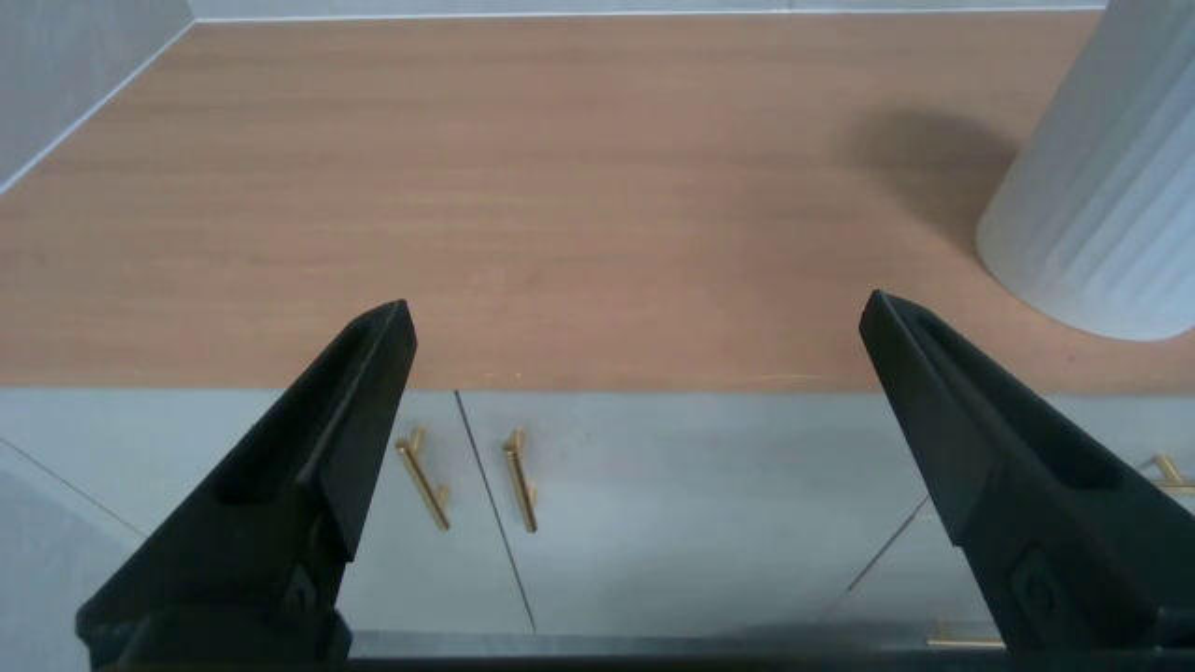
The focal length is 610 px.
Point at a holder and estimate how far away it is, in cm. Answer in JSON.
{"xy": [1102, 206], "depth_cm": 38.2}
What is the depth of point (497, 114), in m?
0.621
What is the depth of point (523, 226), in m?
0.505
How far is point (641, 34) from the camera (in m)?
0.750
